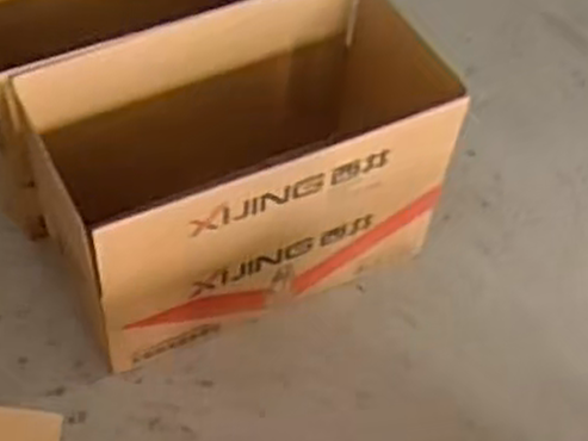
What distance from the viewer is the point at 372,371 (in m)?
0.872

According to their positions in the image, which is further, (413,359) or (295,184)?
(413,359)

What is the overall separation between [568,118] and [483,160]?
0.366ft

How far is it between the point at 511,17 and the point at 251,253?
0.511m

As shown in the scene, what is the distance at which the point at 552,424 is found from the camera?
0.882m

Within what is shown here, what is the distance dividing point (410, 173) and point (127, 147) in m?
0.292

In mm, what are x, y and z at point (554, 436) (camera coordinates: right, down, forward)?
(233, 196, 879)

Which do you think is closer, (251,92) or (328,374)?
(328,374)

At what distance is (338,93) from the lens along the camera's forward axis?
96.4cm

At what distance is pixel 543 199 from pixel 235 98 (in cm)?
32.6

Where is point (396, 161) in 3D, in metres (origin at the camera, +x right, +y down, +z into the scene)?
(0.083, -0.048, 0.801)

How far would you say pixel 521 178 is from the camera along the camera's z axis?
101.2 centimetres

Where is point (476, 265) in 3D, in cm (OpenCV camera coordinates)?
(17.5, 4.4, 94.6)

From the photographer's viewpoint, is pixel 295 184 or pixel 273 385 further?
pixel 273 385

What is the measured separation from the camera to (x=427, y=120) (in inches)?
31.07

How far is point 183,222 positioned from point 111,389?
0.665ft

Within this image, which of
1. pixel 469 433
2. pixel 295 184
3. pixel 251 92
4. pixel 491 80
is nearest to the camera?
pixel 295 184

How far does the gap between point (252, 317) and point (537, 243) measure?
29.3cm

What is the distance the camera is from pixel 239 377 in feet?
2.780

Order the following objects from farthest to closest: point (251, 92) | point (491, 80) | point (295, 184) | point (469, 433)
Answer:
point (491, 80), point (251, 92), point (469, 433), point (295, 184)

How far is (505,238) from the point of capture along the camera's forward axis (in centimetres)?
96.1

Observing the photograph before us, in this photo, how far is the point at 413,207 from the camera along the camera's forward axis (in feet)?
2.864

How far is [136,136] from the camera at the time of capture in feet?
3.079
